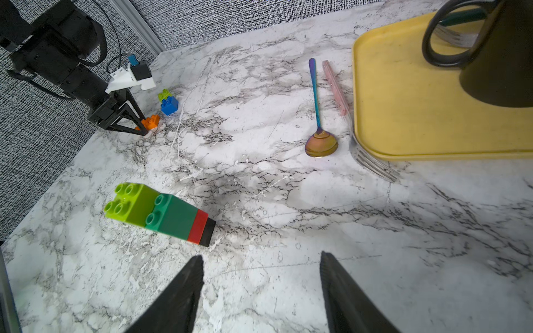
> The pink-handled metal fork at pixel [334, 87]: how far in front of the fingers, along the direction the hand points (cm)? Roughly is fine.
23 centimeters
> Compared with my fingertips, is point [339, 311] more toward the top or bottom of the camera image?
bottom
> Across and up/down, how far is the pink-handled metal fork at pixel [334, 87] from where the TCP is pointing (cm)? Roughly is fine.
11 centimeters to the right, 6 centimeters up
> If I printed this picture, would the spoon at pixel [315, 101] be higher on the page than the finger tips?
yes
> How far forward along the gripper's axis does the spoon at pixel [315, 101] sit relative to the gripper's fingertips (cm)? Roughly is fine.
23 centimeters
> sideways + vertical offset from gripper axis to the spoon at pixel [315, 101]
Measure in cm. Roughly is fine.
8 centimeters to the right, 4 centimeters up
